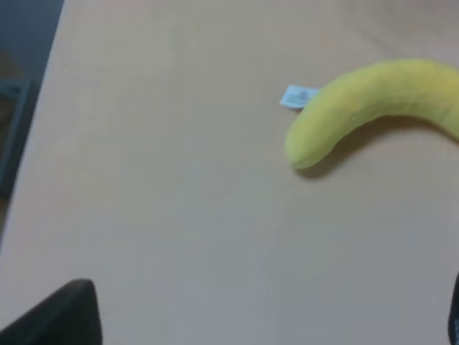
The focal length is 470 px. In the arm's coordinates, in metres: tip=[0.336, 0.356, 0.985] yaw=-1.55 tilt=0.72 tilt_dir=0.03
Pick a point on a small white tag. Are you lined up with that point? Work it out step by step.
Small white tag: pixel (297, 97)
Spot straight below the gripper: (263, 333)
Error right in the image ~ 0.034 m
Error up in the image ~ 0.201 m
Image right, in the arm's axes = (cos(yaw), sin(yaw)) = (cos(-1.55), sin(-1.55)) = (0.021, -1.000)
Image up, in the arm's axes = (-sin(yaw), cos(yaw)) = (1.000, 0.021)
Move = error right * image right + error up * image up = 0.034 * (0.021, -1.000) + 0.201 * (1.000, 0.021) = (0.202, -0.030) m
Goal = tip + move = (0.336, 0.356) + (0.202, -0.030) = (0.538, 0.326) m
Length of the move = sqrt(0.202**2 + (-0.030)**2) = 0.204 m
Lined up (within 0.02 m)? 0.204 >= 0.02, so no
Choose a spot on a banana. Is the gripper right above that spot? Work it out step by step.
Banana: pixel (392, 98)
Spot straight below the gripper: (263, 333)
Error right in the image ~ 0.105 m
Error up in the image ~ 0.175 m
Image right, in the arm's axes = (cos(yaw), sin(yaw)) = (cos(-1.55), sin(-1.55)) = (0.021, -1.000)
Image up, in the arm's axes = (-sin(yaw), cos(yaw)) = (1.000, 0.021)
Move = error right * image right + error up * image up = 0.105 * (0.021, -1.000) + 0.175 * (1.000, 0.021) = (0.177, -0.101) m
Goal = tip + move = (0.336, 0.356) + (0.177, -0.101) = (0.513, 0.255) m
Length of the move = sqrt(0.177**2 + (-0.101)**2) = 0.204 m
Lined up (within 0.02 m)? 0.204 >= 0.02, so no
